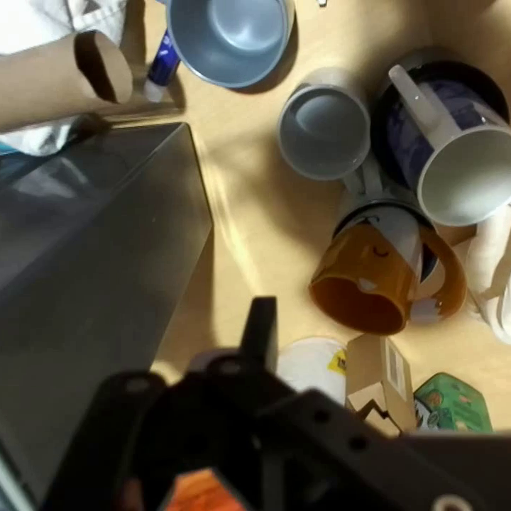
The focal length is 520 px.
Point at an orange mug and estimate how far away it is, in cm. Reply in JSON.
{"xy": [366, 279], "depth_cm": 38.3}
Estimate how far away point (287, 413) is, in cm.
9.2
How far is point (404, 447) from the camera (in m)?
0.082
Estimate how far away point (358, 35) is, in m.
0.451
